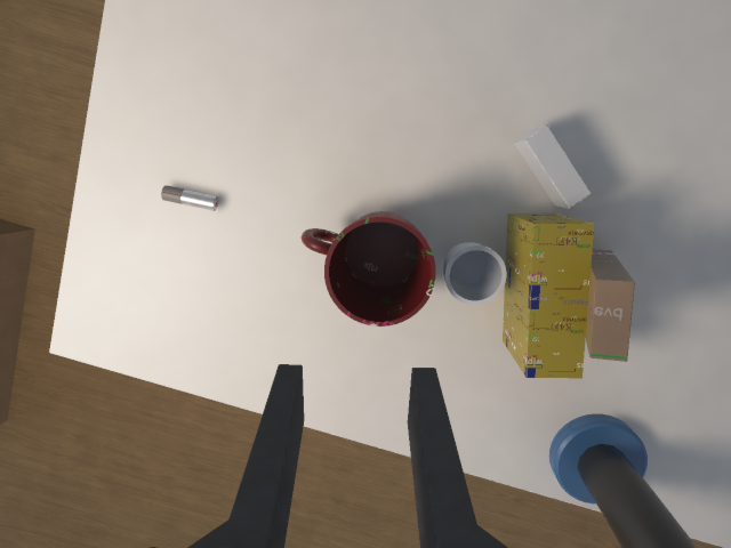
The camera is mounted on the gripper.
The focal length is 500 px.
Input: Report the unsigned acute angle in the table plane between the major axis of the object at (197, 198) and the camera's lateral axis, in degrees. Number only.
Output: 12
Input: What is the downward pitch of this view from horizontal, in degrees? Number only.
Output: 78
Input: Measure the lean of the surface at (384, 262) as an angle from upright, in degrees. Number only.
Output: 90
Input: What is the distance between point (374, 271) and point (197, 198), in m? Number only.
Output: 0.178
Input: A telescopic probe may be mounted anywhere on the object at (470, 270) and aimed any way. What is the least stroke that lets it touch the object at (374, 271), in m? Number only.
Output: 0.015
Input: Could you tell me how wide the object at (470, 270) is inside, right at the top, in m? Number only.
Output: 0.044
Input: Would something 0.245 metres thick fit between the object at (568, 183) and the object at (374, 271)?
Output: No.
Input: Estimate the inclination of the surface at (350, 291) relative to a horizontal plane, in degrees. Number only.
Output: 88
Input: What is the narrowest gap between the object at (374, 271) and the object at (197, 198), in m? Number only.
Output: 0.098
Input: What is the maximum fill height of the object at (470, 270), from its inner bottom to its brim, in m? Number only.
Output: 0.046
